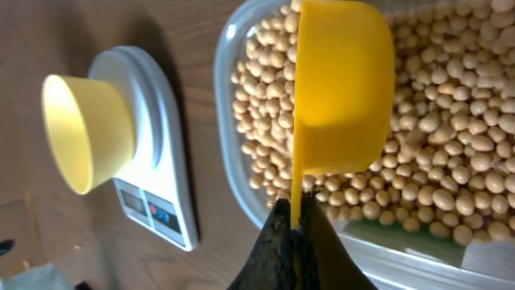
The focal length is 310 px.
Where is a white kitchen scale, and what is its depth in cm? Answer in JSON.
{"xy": [150, 180], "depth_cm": 34.0}
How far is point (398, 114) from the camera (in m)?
0.13
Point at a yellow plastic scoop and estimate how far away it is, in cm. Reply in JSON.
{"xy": [345, 65], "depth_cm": 9.4}
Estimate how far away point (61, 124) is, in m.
0.34
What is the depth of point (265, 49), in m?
0.15
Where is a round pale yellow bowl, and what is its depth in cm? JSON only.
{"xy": [87, 116], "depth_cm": 26.6}
